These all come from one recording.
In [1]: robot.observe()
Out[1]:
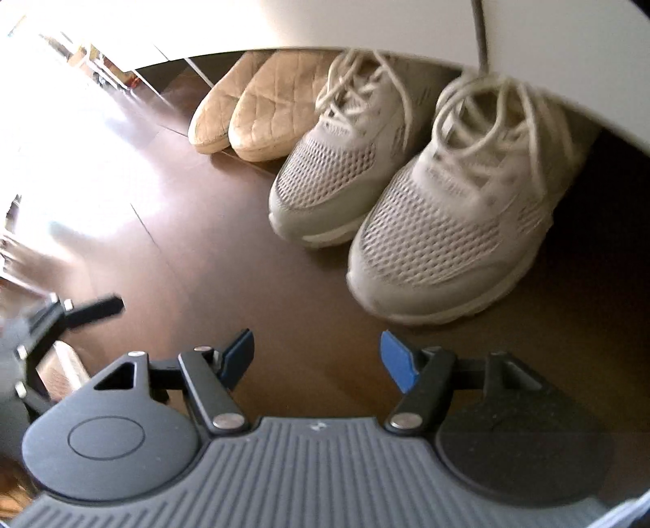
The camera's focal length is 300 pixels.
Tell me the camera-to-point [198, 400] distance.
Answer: Roughly 6.6 cm
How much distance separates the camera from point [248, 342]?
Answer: Roughly 11.9 cm
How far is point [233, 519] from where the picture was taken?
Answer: Roughly 3.4 cm
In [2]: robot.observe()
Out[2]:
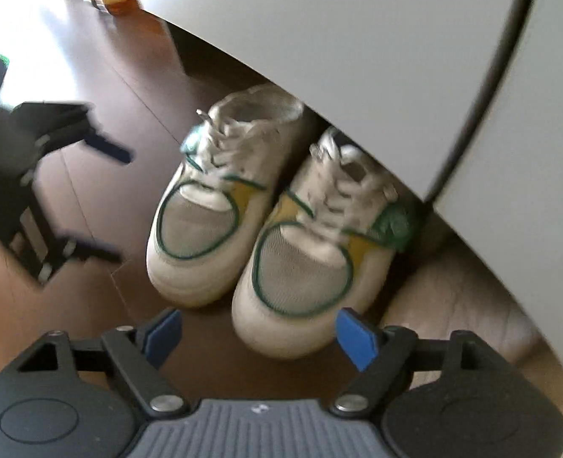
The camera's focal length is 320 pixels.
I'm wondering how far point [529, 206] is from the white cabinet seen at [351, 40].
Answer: Roughly 11.2 cm
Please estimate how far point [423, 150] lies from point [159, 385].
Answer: Roughly 14.7 cm
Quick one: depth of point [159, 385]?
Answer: Roughly 6.2 cm
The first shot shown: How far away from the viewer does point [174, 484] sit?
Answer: Roughly 3.8 cm
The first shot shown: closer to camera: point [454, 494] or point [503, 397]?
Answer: Point [454, 494]
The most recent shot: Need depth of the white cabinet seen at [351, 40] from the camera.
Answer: Roughly 13.2 cm
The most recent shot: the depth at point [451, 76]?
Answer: Roughly 10.4 cm
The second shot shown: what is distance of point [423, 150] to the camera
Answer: Roughly 14.1 cm
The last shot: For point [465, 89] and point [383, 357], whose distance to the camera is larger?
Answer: Point [465, 89]
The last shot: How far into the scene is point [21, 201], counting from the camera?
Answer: Roughly 16.3 cm
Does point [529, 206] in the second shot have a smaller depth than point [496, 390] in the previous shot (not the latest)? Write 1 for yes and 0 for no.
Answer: 0
